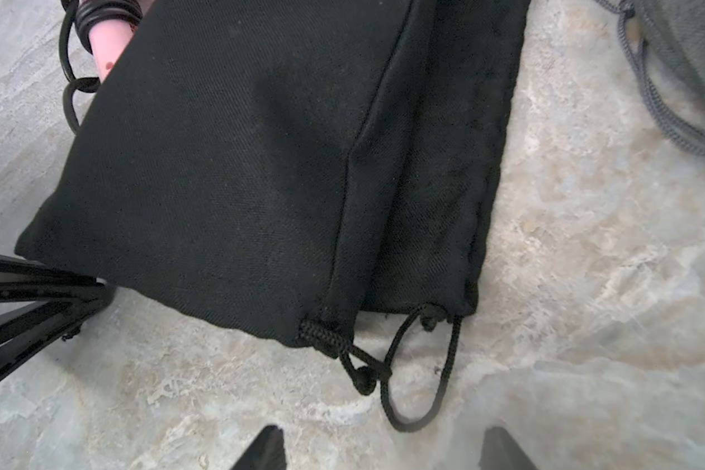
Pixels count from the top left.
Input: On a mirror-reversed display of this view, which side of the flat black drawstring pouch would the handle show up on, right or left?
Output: right
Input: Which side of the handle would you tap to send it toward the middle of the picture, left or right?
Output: left
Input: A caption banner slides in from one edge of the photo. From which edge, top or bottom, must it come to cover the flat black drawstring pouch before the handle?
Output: bottom
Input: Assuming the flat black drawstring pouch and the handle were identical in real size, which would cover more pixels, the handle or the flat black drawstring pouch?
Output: the flat black drawstring pouch
